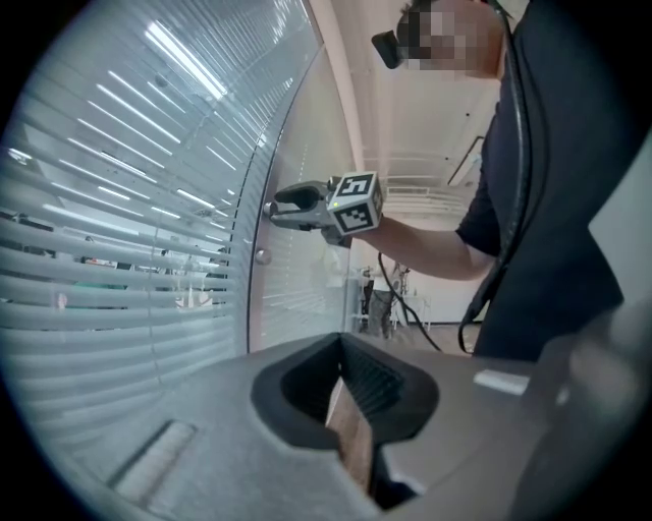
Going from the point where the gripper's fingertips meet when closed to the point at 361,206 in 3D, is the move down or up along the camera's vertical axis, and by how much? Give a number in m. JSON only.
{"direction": "up", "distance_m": 0.125}

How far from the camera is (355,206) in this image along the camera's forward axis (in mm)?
204

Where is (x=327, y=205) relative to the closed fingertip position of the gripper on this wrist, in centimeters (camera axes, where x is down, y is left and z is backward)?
(-14.3, 1.1, -14.2)

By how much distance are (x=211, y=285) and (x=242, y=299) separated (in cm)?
6.1

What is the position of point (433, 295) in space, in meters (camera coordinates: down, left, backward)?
(0.844, -2.326, -3.013)

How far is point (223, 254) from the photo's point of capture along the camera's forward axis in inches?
8.08

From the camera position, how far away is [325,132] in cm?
59.6

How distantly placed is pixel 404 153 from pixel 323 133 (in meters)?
2.511

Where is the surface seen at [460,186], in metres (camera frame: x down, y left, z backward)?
(-1.545, -2.842, -2.548)

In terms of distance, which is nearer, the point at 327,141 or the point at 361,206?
the point at 361,206

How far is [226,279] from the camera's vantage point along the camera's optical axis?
21.0cm

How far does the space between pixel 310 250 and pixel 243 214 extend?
0.953ft

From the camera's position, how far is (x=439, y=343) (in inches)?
93.72

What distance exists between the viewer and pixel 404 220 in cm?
327.5

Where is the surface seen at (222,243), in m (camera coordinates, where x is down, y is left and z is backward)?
(-0.021, 0.159, -0.203)

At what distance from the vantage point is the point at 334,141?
0.753 m

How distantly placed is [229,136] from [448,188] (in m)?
3.848

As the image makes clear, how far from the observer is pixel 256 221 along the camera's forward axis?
257 mm

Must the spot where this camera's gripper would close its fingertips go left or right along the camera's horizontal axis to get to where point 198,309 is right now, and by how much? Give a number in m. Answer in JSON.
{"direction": "left", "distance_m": 0.184}

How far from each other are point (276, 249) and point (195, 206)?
7.39 inches

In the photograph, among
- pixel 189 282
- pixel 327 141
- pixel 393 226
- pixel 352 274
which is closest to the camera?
pixel 189 282

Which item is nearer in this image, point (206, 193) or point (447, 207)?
point (206, 193)

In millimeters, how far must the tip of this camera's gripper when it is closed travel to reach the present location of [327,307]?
651

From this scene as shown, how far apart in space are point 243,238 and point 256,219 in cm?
4.4

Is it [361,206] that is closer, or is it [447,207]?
[361,206]

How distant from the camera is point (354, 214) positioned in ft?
0.709

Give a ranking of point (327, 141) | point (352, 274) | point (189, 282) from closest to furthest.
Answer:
point (189, 282) → point (327, 141) → point (352, 274)
